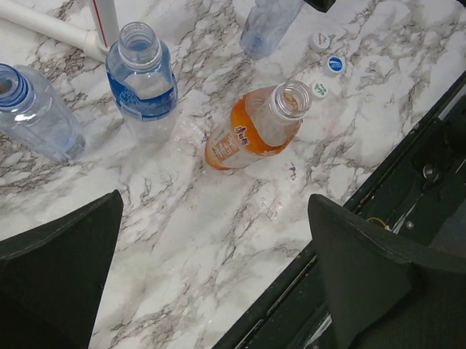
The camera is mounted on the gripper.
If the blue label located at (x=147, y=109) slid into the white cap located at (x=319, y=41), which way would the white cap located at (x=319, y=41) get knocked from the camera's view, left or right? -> Right.
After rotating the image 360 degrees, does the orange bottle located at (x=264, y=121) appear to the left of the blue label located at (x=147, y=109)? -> No.
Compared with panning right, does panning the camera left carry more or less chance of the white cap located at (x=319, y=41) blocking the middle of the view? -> Less.
